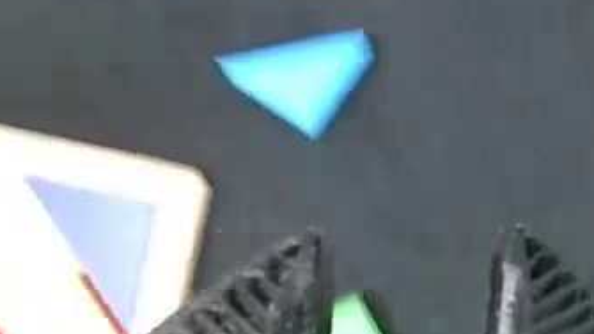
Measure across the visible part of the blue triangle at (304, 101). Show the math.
Actual size ≈ 3.2 cm
Edge pixels: (292, 42), (312, 139)
Size in pixels = √((312 - 292)² + (139 - 42)²) = 99 px
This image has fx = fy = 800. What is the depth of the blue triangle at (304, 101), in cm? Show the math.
Depth = focal length × actual size / size in pixels = 800 × 3.2 / 99 = 25.9 cm
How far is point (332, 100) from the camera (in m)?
0.26
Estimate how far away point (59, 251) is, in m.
0.26
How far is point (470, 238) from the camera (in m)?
0.26
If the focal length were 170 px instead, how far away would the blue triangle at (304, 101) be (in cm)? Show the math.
Depth = focal length × actual size / size in pixels = 170 × 3.2 / 99 = 5.5 cm
